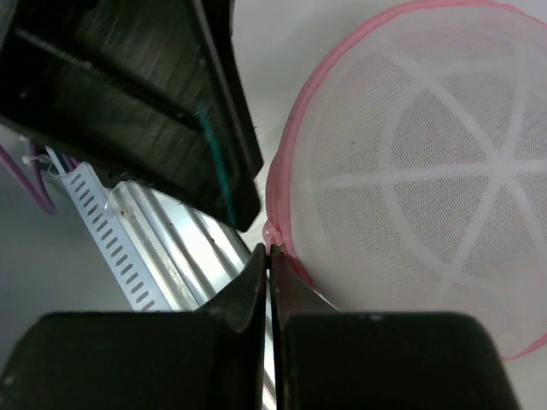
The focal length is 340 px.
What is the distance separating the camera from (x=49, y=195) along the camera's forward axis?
1.243 ft

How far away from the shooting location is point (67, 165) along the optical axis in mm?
372

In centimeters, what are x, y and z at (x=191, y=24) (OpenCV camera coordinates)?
(-2.1, -4.8, 8.8)

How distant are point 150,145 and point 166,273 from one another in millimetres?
251

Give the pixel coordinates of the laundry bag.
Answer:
(427,188)

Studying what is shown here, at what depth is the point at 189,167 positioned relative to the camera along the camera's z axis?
101mm

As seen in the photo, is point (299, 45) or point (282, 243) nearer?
point (282, 243)

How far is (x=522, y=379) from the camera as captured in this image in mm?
231

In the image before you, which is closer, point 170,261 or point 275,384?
point 275,384

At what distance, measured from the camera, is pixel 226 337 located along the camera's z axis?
0.042 metres

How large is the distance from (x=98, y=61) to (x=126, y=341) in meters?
0.084

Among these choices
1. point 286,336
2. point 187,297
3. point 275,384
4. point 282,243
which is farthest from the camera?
point 187,297

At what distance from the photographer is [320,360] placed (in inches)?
1.24

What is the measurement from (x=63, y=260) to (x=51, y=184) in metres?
0.088

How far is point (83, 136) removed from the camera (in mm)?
93

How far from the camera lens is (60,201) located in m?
0.373

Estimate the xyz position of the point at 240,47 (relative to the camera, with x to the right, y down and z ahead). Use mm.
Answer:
(-29, -148, 311)

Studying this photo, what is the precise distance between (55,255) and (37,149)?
0.128 metres
